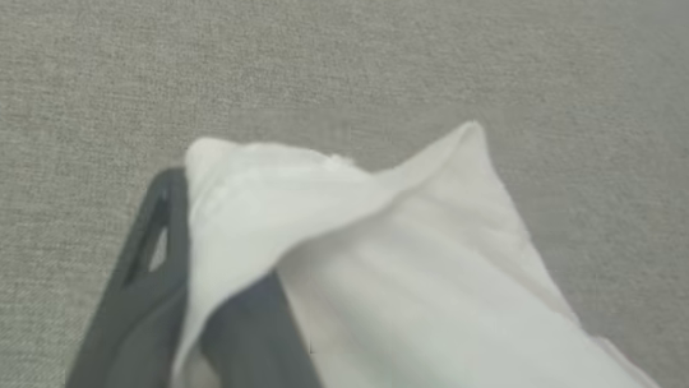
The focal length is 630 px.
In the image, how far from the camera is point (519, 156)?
0.253 metres

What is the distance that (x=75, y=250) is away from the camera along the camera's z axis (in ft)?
0.551

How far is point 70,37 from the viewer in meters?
0.219

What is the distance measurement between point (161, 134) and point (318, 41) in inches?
3.56

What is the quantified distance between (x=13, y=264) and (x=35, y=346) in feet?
0.081

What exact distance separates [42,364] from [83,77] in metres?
0.105

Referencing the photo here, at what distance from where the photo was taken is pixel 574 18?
34.6cm

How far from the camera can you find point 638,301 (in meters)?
0.226

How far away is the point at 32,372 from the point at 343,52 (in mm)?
174

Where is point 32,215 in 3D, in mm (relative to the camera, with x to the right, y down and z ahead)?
(-90, 7, 169)

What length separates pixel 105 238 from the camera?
0.173m

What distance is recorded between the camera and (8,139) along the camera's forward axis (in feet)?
0.596

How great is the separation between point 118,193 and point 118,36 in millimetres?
78

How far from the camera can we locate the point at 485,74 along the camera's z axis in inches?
11.16

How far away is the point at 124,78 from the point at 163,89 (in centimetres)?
1.5

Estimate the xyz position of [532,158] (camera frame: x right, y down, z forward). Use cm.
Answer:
(7.0, -1.4, 25.5)

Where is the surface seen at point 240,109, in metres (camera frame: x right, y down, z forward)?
(-0.038, -0.031, 0.222)

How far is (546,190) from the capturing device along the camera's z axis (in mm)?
246
